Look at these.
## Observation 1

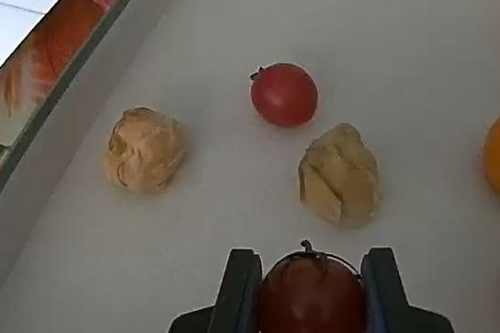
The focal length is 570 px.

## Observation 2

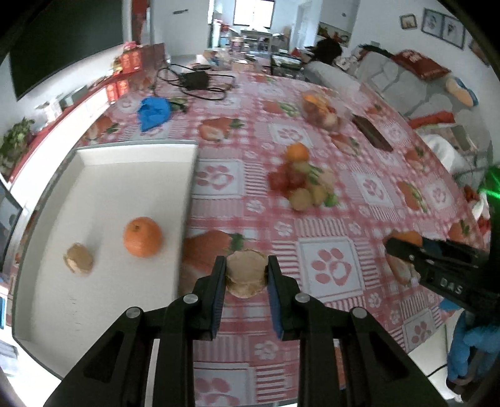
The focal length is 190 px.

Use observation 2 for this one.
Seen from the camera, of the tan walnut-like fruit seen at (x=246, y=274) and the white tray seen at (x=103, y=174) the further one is the white tray.
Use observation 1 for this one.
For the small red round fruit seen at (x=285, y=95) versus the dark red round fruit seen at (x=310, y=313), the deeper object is the small red round fruit.
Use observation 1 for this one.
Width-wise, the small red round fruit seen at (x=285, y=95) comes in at 2.5 cm.
